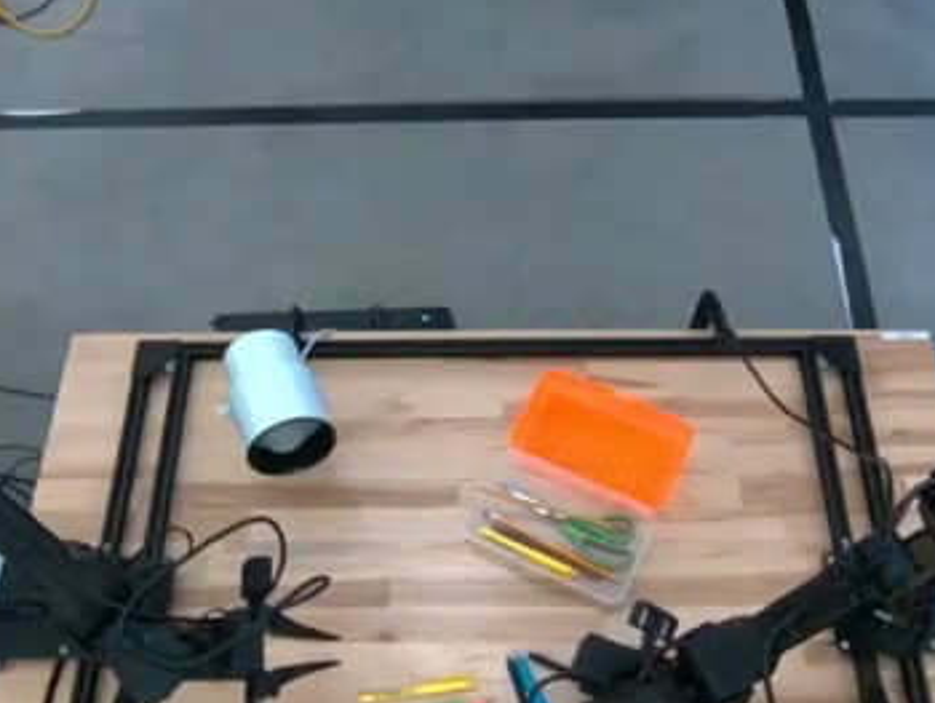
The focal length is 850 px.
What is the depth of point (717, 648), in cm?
76.3
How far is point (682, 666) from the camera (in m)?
0.785
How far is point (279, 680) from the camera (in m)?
0.838
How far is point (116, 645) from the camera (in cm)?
73.0
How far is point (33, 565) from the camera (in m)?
0.771
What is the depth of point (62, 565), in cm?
78.3
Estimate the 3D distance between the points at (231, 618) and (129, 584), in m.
0.106
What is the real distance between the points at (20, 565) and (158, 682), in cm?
17.1
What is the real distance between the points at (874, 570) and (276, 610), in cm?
55.2
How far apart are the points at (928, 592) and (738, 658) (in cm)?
16.4
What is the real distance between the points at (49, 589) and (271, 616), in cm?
20.4
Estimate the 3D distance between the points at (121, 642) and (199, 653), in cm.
9.8
